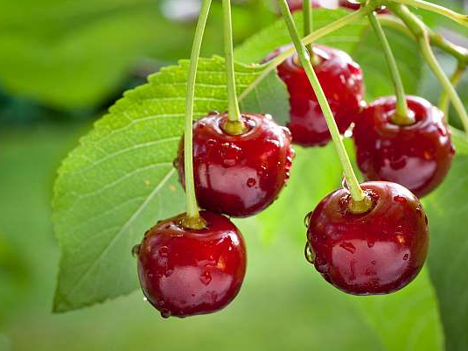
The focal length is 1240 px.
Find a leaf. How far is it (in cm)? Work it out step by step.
Pixel: (131, 178)
Edge pixels: (54, 307), (213, 57)
Size in pixels = √((213 - 54)² + (307 - 57)²) = 296 px
Actual size ≈ 6.0 cm
Distance from the camera = focal length × actual size / size in pixels = 1240 × 6.0 / 296 = 25.1 cm
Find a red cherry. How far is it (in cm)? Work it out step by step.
Pixel: (368, 240)
Edge pixels: (306, 252), (427, 228)
Size in pixels = √((427 - 306)² + (252 - 228)²) = 123 px
Actual size ≈ 2.2 cm
Distance from the camera = focal length × actual size / size in pixels = 1240 × 2.2 / 123 = 22.2 cm
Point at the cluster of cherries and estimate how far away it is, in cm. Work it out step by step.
Pixel: (268, 166)
Edge pixels: (139, 274), (438, 111)
Size in pixels = √((438 - 139)² + (274 - 111)²) = 341 px
Actual size ≈ 6.1 cm
Distance from the camera = focal length × actual size / size in pixels = 1240 × 6.1 / 341 = 22.2 cm
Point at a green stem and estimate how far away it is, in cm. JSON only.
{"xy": [193, 72], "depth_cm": 22.4}
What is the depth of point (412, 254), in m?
0.218
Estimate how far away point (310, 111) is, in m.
0.248
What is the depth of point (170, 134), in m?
0.250
